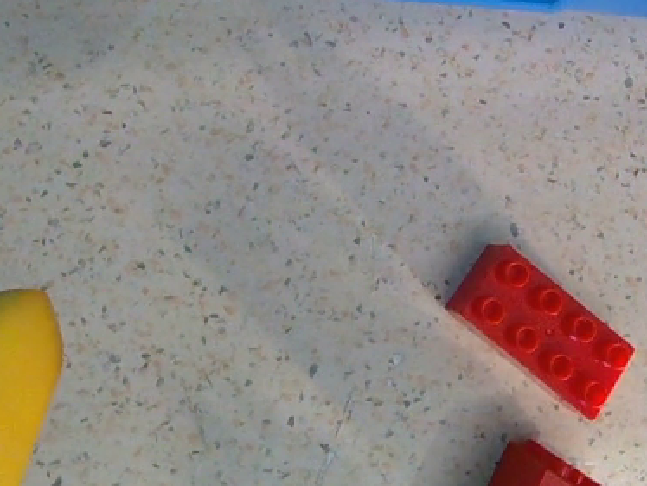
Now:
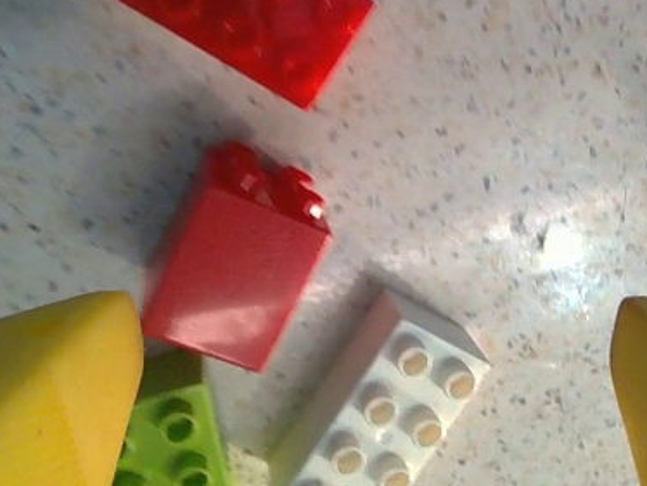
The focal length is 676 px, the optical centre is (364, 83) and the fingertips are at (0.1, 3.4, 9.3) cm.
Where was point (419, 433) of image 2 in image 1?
out of view
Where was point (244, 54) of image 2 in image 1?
[560, 380]
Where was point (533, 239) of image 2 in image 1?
out of view
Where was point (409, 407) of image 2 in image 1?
out of view
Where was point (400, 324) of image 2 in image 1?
out of view
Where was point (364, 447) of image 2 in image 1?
out of view
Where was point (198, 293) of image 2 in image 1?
out of view
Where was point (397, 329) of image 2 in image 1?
out of view
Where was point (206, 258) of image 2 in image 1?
out of view
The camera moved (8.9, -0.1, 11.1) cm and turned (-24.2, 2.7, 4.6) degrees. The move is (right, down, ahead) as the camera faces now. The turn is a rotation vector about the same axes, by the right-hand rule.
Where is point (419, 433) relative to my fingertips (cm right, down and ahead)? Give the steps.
In image 1: out of view, so can't triangulate
Estimated depth ≈ 18.2 cm
Right of the camera = (x - centre x) × depth / focal length = (419 - 364) × 18.2 / 676 = 1.5 cm
Down from the camera = (y - centre y) × depth / focal length = (433 - 83) × 18.2 / 676 = 9.4 cm
Offset = (right, down, depth) - fingertips = (1.5, 9.4, 18.2) - (0.1, 3.4, 9.3) = (1.4, 6.0, 8.9) cm
Between the fingers? no
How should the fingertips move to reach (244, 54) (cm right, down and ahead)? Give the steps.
In image 1: (560, 380)
Lens distortion: small
Without the rotation = (560, 380) rotated by (24.2, -2.7, -4.6) degrees = (521, 62)
Disparity in x = 521 - 244 = 277 px
Pixels from centre = 521 - 364 = 157 px
Depth = (focal length × move right - pixels from centre × move ahead) / disparity = (676 × 8.9 - 157 × 11.1) / 277 = (6016.4 - 1742.7) / 277 = 4273.7 / 277 = 15.4 cm
Right of the camera = (x - centre x) × depth / focal length = (244 - 364) × 15.4 / 676 = -2.7 cm
Down from the camera = (y - centre y) × depth / focal length = (54 - 83) × 15.4 / 676 = -0.7 cm
Offset = (right, down, depth) - fingertips = (-2.7, -0.7, 15.4) - (0.1, 3.4, 9.3) = (-2.8, -4.1, 6.1) cm
Between the fingers? no
